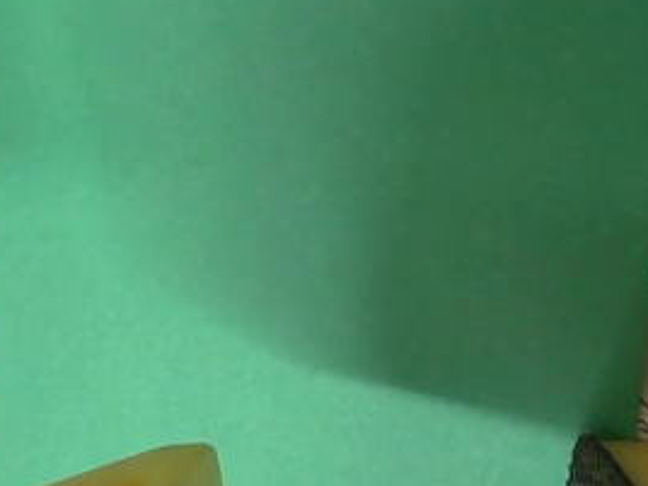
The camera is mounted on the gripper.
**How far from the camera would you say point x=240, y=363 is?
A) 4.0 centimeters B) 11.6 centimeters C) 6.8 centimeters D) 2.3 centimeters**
B)

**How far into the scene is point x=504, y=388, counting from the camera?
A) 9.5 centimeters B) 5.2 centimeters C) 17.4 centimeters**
A)

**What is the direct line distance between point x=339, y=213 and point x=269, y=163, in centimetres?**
0.9 centimeters

